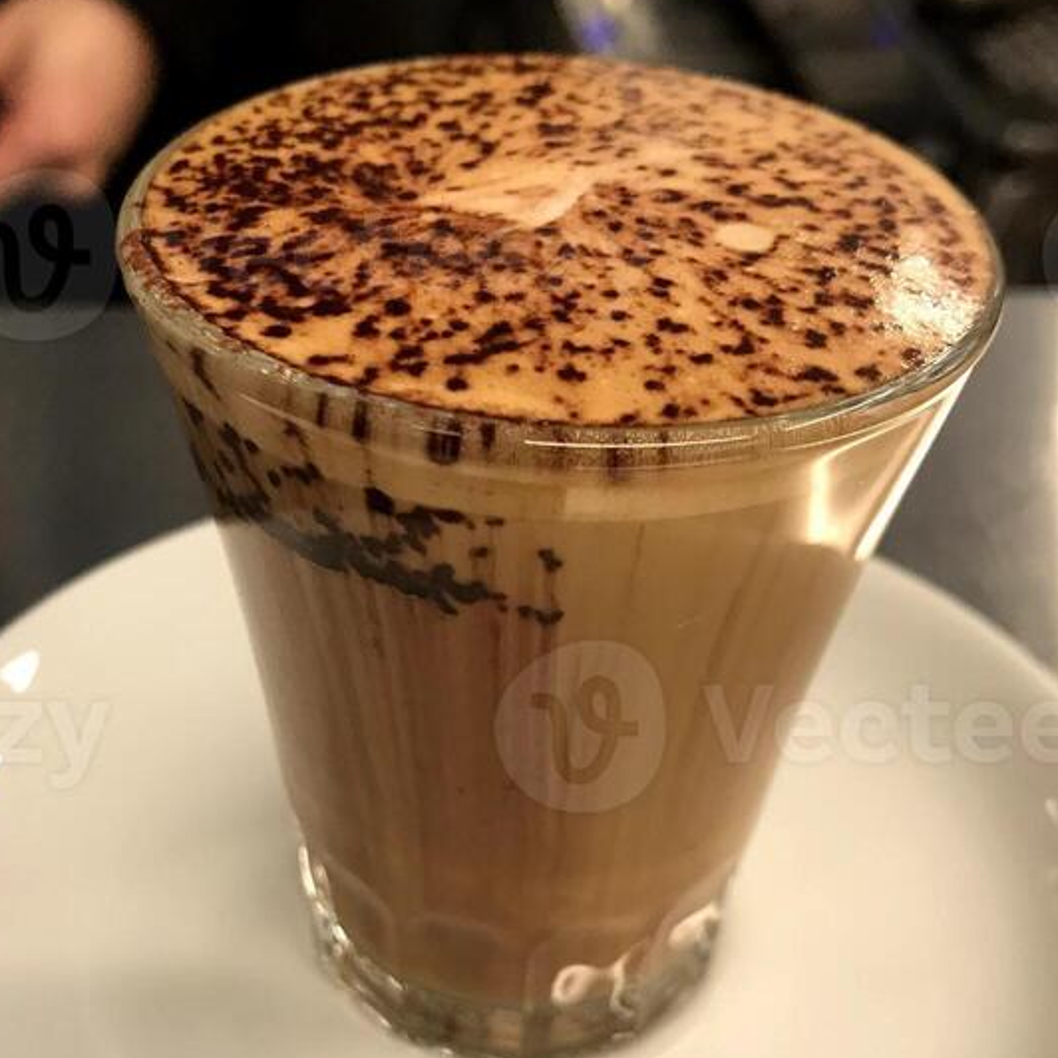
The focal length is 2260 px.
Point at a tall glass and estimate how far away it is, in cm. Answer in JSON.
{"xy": [528, 665], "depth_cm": 22.5}
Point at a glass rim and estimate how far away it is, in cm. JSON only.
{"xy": [545, 428], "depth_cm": 19.7}
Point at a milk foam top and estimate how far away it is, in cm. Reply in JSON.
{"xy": [563, 241], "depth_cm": 22.5}
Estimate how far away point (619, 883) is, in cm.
25.9
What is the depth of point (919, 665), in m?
0.315
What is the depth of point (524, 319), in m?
0.213
